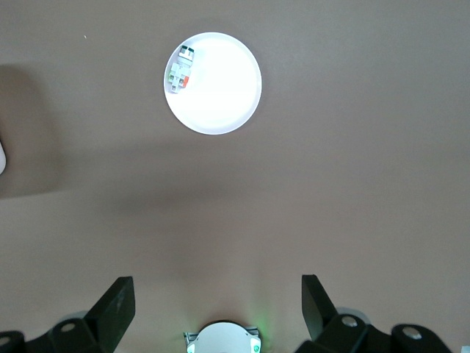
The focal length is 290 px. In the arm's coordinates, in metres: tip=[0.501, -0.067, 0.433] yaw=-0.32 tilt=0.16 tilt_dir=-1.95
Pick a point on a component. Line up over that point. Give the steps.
Component: pixel (179, 71)
Going straight down, the gripper lands at: (230, 148)
Gap right in the picture ≈ -0.088 m
Gap up in the picture ≈ 0.147 m
Picture right, in the arm's axes = (cos(yaw), sin(yaw)) = (cos(-0.32), sin(-0.32)) = (0.949, -0.315)
Picture up, in the arm's axes = (-sin(yaw), cos(yaw)) = (0.315, 0.949)
Move = gap right × picture right + gap up × picture up = -0.088 × (0.949, -0.315) + 0.147 × (0.315, 0.949) = (-0.037, 0.167) m
Target = tip + move = (0.501, -0.067) + (-0.037, 0.167) = (0.464, 0.100) m
Length of the move = √((-0.037)² + 0.167²) = 0.171 m
Lined up before the move (within 0.02 m)? 0.171 ≥ 0.02, so no
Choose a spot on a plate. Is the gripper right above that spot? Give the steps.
Plate: pixel (221, 96)
Going straight down, the gripper lands at: (230, 148)
Gap right in the picture ≈ -0.016 m
Gap up in the picture ≈ 0.102 m
Picture right, in the arm's axes = (cos(yaw), sin(yaw)) = (cos(-0.32), sin(-0.32)) = (0.949, -0.315)
Picture up, in the arm's axes = (-sin(yaw), cos(yaw)) = (0.315, 0.949)
Move = gap right × picture right + gap up × picture up = -0.016 × (0.949, -0.315) + 0.102 × (0.315, 0.949) = (0.017, 0.102) m
Target = tip + move = (0.501, -0.067) + (0.017, 0.102) = (0.518, 0.035) m
Length of the move = √(0.017² + 0.102²) = 0.103 m
Lined up (within 0.02 m)? 0.103 ≥ 0.02, so no
